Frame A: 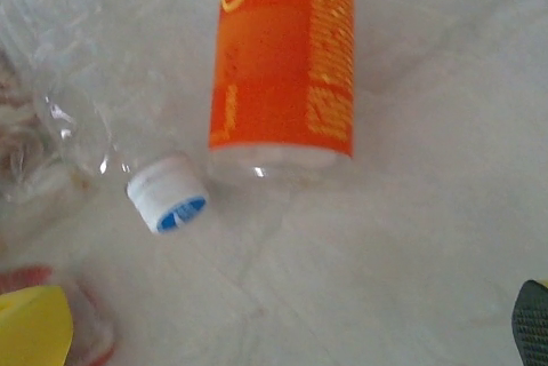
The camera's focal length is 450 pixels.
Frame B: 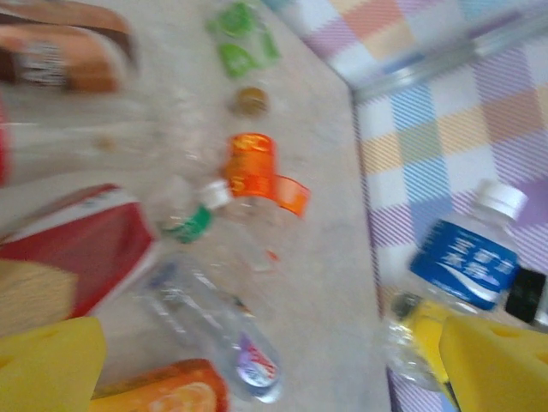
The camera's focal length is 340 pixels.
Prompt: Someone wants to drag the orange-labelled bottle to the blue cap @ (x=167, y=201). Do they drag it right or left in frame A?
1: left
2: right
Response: 1

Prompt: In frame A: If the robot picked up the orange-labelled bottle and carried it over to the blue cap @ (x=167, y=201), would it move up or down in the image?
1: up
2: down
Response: 2

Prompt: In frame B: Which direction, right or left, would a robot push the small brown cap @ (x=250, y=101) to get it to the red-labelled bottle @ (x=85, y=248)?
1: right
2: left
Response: 2

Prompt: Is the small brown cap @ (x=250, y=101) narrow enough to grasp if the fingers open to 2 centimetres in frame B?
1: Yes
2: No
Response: 2

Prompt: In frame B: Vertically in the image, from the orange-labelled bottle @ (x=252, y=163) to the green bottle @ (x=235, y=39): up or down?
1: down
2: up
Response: 2

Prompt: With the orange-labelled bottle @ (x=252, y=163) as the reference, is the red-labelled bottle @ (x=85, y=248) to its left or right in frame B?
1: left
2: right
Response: 1

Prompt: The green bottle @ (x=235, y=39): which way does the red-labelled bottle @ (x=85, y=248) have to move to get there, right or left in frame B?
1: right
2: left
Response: 1

